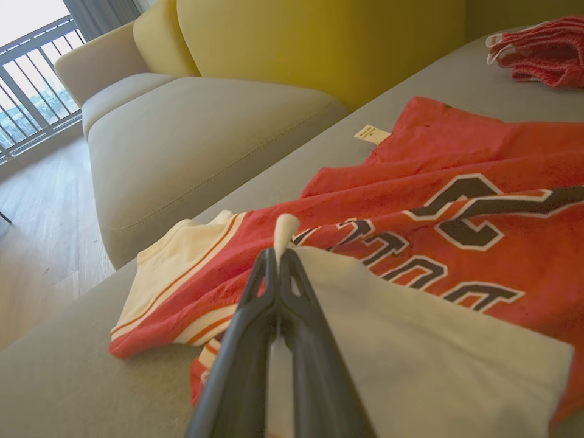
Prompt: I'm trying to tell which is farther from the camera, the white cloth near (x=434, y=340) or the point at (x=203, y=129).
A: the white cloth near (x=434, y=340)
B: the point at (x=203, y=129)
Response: B: the point at (x=203, y=129)

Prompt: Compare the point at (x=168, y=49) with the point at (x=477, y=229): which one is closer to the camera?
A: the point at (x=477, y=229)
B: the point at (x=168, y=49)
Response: A: the point at (x=477, y=229)

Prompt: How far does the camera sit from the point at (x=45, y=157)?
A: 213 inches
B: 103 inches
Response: B: 103 inches

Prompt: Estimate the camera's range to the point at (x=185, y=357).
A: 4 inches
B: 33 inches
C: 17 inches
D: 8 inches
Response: D: 8 inches

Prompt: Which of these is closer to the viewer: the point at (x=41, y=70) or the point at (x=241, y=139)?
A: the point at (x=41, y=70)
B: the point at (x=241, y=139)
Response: B: the point at (x=241, y=139)

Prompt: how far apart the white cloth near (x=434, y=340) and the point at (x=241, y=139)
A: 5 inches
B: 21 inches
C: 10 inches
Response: B: 21 inches

